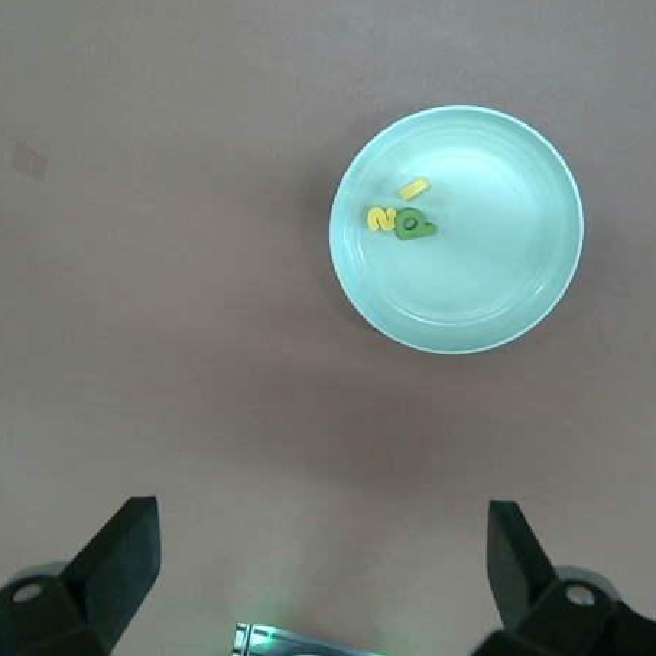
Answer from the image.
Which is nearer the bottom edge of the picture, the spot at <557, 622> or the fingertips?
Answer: the spot at <557, 622>
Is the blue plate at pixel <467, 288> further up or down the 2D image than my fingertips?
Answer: up
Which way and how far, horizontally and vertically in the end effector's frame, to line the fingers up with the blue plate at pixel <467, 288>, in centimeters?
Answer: right by 10.0 centimeters; up by 4.3 centimeters
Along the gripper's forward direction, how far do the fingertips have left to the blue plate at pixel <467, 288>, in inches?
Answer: approx. 12.6 inches
